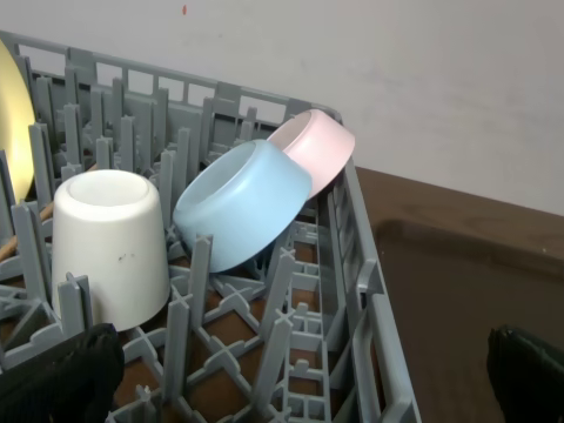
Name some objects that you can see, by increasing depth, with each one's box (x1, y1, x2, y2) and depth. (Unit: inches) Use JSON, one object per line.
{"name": "white cup", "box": [52, 170, 169, 330], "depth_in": 8.6}
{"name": "light blue bowl", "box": [173, 140, 311, 271], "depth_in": 10.6}
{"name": "pink bowl", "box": [268, 109, 355, 197], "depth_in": 13.8}

